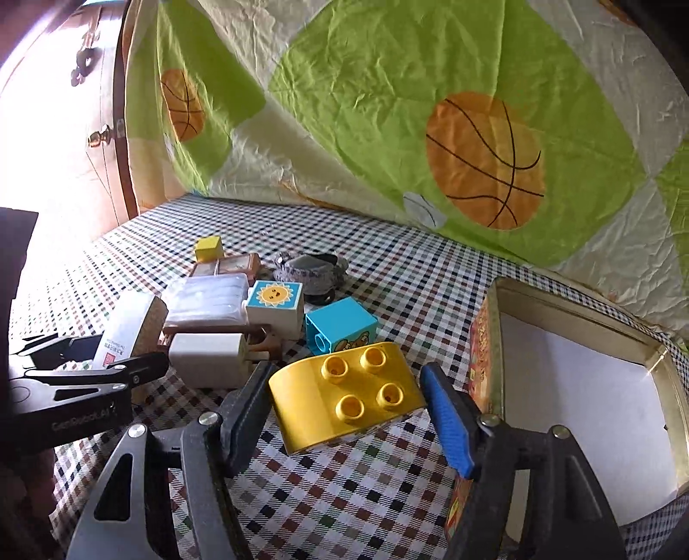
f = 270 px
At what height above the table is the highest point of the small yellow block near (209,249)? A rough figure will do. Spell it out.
twenty-nine millimetres
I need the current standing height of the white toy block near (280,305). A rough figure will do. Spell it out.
thirty-one millimetres
